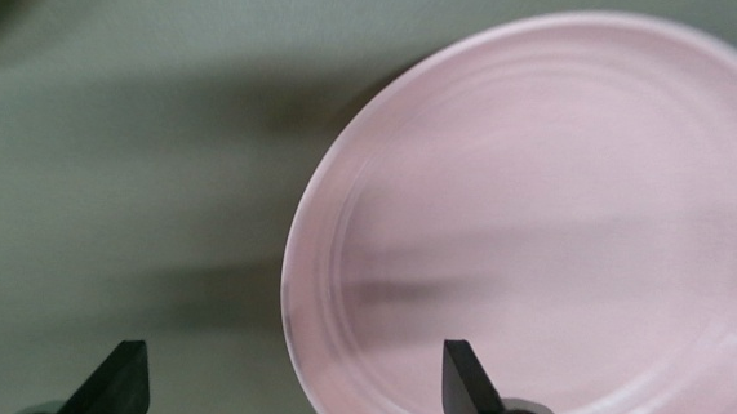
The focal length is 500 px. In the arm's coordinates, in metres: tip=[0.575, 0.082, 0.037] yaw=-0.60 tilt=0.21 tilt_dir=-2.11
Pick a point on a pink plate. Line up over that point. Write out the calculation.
Pink plate: pixel (531, 235)
Going straight down, the gripper lands at: (299, 310)
Offset right in the picture ~ 0.090 m
Offset up in the picture ~ 0.022 m
Picture right, in the arm's axes = (cos(yaw), sin(yaw)) = (cos(-0.60), sin(-0.60)) = (0.825, -0.565)
Picture up, in the arm's axes = (-sin(yaw), cos(yaw)) = (0.565, 0.825)
Move = offset right * picture right + offset up * picture up = 0.090 * (0.825, -0.565) + 0.022 * (0.565, 0.825) = (0.087, -0.033) m
Target = tip + move = (0.575, 0.082) + (0.087, -0.033) = (0.662, 0.049) m
Length of the move = sqrt(0.087**2 + (-0.033)**2) = 0.093 m
Lined up to begin with (within 0.02 m)? 0.093 >= 0.02, so no
